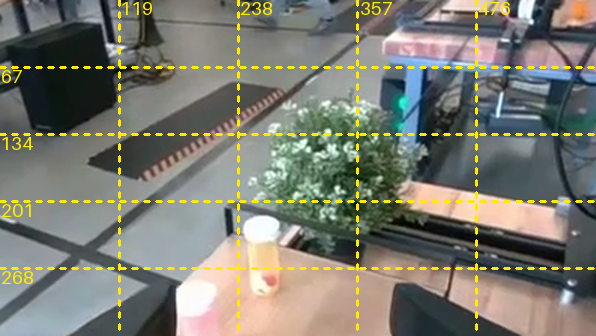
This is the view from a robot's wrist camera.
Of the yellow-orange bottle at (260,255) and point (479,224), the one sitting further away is point (479,224).
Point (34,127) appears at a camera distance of 3.24 m.
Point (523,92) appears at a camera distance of 2.53 m.
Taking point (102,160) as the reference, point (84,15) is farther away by 1.56 m.
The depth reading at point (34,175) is 2.67 m.
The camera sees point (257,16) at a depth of 5.44 m.
